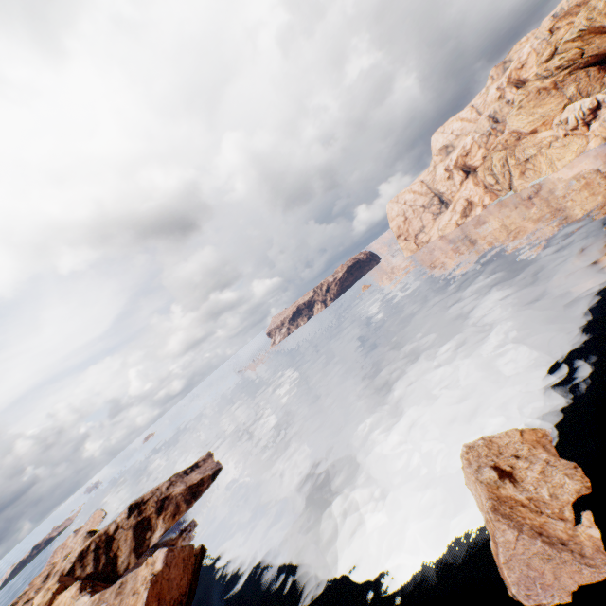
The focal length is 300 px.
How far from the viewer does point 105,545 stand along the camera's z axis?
2719 inches

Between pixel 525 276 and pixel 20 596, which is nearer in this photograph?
pixel 525 276

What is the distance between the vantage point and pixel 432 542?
1066 inches

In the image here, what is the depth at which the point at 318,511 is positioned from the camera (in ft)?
133

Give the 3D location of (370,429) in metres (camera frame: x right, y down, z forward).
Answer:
(10.79, 20.16, 48.31)

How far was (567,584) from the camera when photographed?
19.1 m

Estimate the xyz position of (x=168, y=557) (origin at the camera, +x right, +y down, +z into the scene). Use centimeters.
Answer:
(-1919, 3616, 4309)

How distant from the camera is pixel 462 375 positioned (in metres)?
43.8

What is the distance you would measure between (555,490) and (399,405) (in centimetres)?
2516

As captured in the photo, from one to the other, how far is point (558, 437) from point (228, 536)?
50.2 m

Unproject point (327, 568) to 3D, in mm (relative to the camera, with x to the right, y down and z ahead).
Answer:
(2567, 28242, 32219)

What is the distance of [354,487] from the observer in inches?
1567

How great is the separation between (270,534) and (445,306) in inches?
2179

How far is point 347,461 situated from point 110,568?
64207mm

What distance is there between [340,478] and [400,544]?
15019mm

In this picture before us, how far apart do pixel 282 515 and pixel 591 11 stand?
138 metres

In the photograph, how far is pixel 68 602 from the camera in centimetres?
5516

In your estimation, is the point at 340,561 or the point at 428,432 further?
the point at 428,432

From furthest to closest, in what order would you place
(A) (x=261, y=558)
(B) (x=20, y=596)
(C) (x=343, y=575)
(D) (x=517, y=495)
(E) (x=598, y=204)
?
(B) (x=20, y=596), (E) (x=598, y=204), (A) (x=261, y=558), (C) (x=343, y=575), (D) (x=517, y=495)

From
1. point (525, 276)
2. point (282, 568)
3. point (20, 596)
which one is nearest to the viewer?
point (282, 568)

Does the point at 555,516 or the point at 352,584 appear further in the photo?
the point at 352,584

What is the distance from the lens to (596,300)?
3806 cm

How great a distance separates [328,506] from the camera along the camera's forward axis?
40219 millimetres
